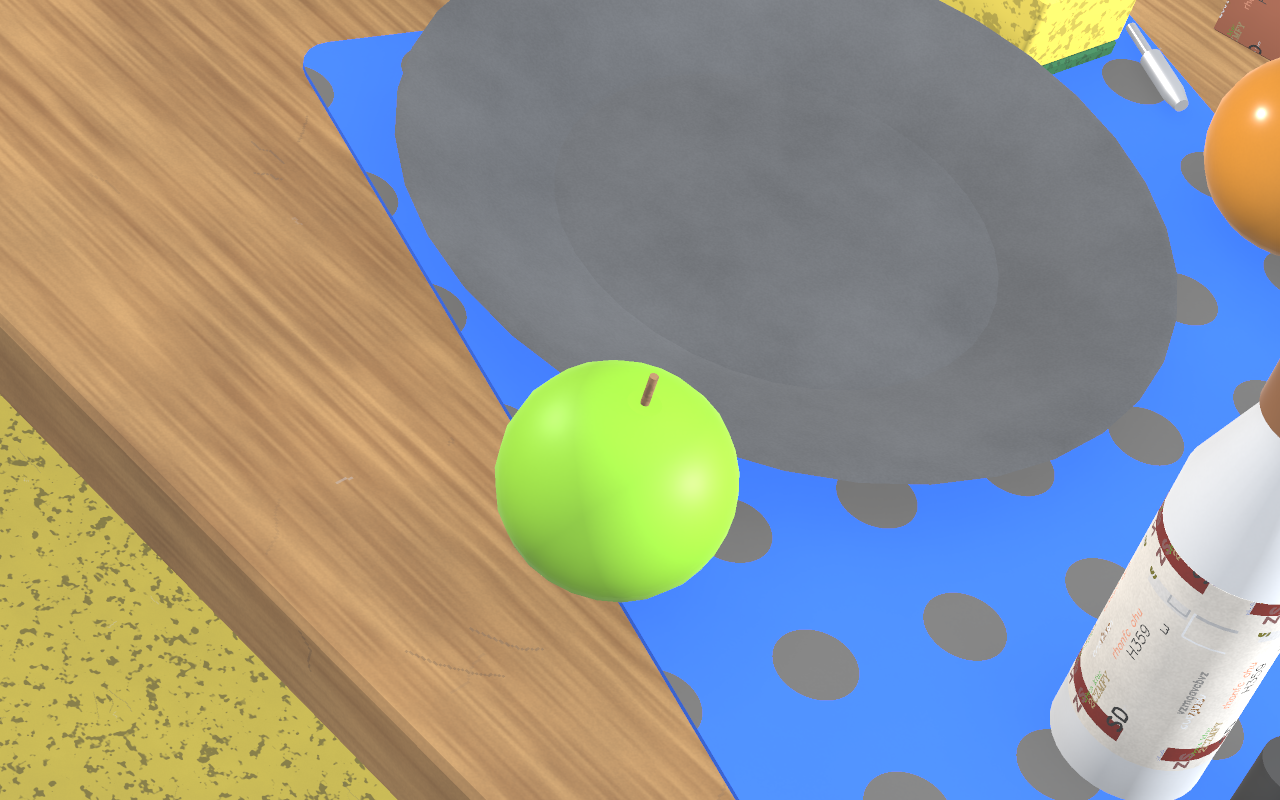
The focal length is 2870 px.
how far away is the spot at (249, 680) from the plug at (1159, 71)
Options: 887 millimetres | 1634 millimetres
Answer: 887 millimetres
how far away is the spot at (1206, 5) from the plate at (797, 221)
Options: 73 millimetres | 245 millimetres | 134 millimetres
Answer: 245 millimetres
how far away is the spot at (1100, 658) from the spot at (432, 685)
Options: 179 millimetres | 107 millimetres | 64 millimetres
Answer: 179 millimetres
